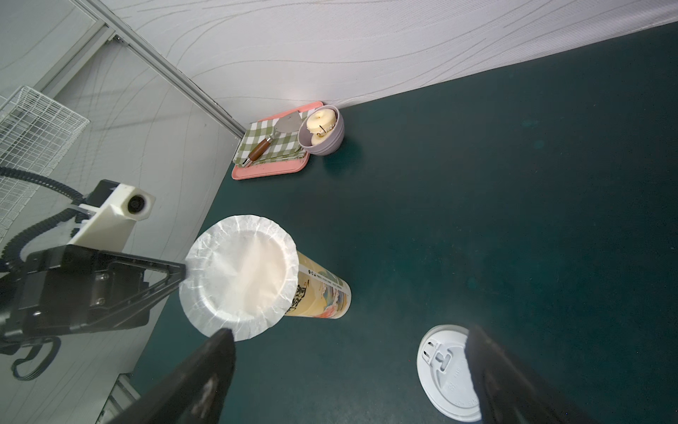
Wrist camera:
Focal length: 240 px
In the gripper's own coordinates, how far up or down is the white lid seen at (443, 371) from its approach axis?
20.4 centimeters down

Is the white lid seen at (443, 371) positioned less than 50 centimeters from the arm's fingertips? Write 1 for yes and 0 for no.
1

